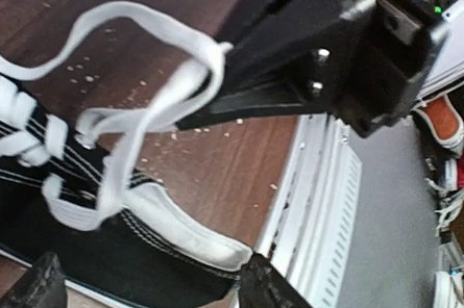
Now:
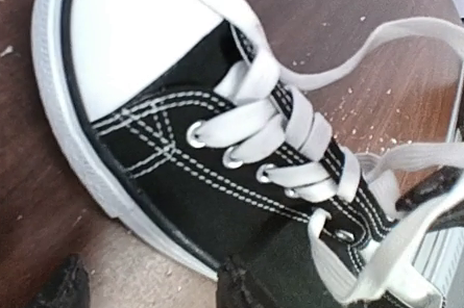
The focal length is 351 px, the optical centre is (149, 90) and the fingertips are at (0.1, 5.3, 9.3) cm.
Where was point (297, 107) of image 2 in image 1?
[0, 91]
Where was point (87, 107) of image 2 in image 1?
out of view
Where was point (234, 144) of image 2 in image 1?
out of view
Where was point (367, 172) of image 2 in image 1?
[84, 137]
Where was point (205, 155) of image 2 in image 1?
out of view
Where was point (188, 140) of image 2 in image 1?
out of view
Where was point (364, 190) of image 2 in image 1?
[73, 148]
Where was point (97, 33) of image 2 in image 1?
out of view
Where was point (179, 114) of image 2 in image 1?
out of view
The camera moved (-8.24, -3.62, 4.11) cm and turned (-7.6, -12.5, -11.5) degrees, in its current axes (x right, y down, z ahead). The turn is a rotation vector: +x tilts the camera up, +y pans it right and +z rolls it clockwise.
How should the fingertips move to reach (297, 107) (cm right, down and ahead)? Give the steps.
Same point in image 1: (0, 91)
Lens distortion: too large to triangulate
Depth ≈ 11.6 cm
Right of the camera ≈ 5.2 cm
Down from the camera ≈ 0.6 cm
Offset = (right, down, depth) − fingertips = (5.2, 0.6, 11.6) − (0.1, 5.3, 9.3) = (5.1, -4.7, 2.3) cm
Would the fingertips close on that exact spot? no
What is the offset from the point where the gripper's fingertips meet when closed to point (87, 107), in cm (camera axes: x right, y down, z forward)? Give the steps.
Same point in image 1: out of view, so can't triangulate
Depth ≈ 11.0 cm
Right of the camera = (x − centre x) × depth / focal length = (87 − 149) × 11.0 / 351 = -1.9 cm
Down from the camera = (y − centre y) × depth / focal length = (107 − 90) × 11.0 / 351 = 0.5 cm
Offset = (right, down, depth) − fingertips = (-1.9, 0.5, 11.0) − (0.1, 5.3, 9.3) = (-2.0, -4.8, 1.7) cm
Would the fingertips close on that exact spot? no
